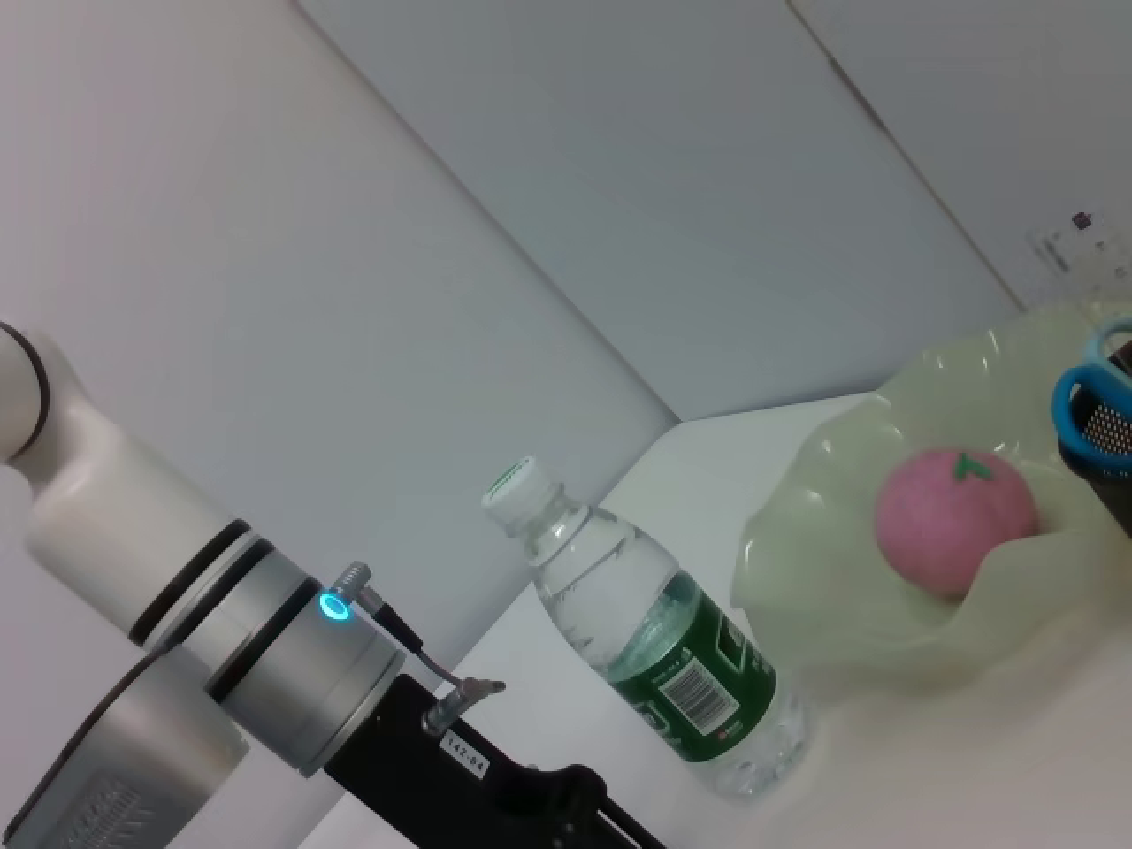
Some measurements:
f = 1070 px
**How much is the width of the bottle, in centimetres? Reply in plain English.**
Something like 5.8 cm.

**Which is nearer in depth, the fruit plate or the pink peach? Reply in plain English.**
The pink peach is nearer the lens.

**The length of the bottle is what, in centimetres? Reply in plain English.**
It comes to about 18.0 cm.

